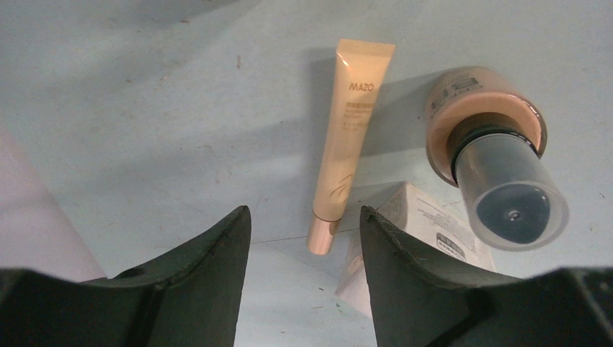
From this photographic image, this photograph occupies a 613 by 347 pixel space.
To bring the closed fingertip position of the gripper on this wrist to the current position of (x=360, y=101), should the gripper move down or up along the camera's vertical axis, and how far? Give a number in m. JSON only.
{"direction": "up", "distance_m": 0.052}

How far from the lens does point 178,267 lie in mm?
78

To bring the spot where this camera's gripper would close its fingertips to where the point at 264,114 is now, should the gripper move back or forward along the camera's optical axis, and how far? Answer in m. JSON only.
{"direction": "forward", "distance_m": 0.033}

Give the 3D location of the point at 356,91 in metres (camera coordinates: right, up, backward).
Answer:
(0.023, 0.039, -0.144)

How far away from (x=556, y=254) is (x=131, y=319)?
202 mm

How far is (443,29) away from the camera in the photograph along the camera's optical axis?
136 mm

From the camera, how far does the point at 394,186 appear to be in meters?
0.178

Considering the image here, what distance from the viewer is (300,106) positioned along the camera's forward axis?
173mm

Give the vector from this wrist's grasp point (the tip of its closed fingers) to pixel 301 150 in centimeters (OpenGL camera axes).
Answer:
(-0.2, 3.3, -3.6)

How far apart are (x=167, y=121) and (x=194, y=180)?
0.045m

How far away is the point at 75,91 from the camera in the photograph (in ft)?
0.724

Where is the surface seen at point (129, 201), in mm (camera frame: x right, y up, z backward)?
(-150, -22, -258)

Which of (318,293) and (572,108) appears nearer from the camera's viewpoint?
(572,108)

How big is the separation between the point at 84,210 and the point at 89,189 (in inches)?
1.24

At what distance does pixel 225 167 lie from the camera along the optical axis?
0.688 ft

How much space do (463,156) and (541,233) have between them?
28 mm

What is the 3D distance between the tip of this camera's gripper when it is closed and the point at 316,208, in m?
0.034

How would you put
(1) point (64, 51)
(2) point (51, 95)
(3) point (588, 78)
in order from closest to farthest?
(3) point (588, 78)
(1) point (64, 51)
(2) point (51, 95)

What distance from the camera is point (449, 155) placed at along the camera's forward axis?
4.00 inches

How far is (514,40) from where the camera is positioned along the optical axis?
0.428ft

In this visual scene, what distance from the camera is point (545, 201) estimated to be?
0.067 meters

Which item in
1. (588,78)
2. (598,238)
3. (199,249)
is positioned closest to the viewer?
(199,249)

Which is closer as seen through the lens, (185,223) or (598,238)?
(598,238)

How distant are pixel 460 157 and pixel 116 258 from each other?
328 millimetres

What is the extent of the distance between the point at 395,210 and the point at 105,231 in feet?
0.882

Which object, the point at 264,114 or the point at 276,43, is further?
the point at 264,114

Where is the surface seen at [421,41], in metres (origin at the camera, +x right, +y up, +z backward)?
(0.052, 0.061, -0.141)
